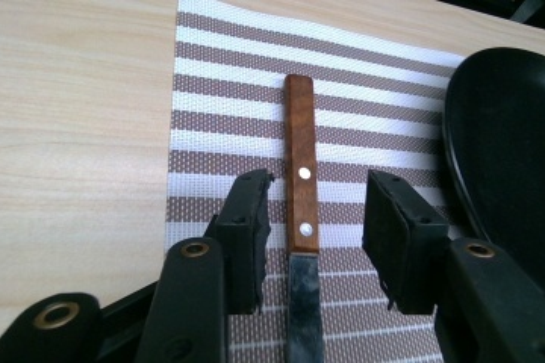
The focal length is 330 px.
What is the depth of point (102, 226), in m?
0.126
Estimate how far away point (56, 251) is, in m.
0.118
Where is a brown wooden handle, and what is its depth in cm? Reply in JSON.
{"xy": [298, 83], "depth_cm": 17.7}
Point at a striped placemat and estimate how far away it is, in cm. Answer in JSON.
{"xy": [380, 79], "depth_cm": 21.4}
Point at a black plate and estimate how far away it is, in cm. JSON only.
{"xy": [527, 123], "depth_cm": 22.7}
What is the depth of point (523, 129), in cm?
22.3
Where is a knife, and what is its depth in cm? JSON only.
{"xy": [305, 347], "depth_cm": 12.5}
